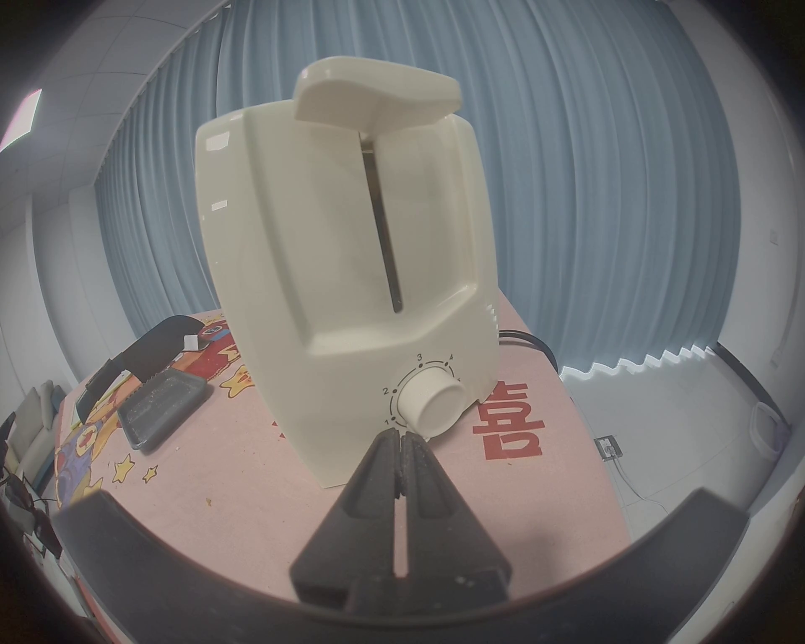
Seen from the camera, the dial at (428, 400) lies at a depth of 8.1 centimeters.
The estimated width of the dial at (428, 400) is 2.8 centimeters.
